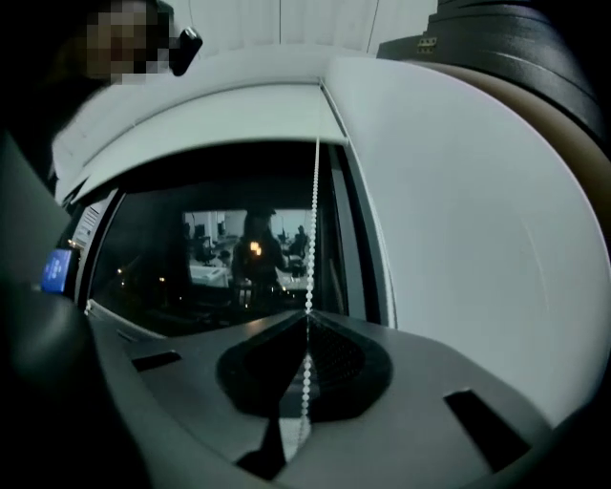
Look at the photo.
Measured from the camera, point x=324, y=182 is 34.6 centimeters away.
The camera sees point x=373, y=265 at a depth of 22.6 centimeters.
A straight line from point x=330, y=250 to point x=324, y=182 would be 18.0 centimeters long.
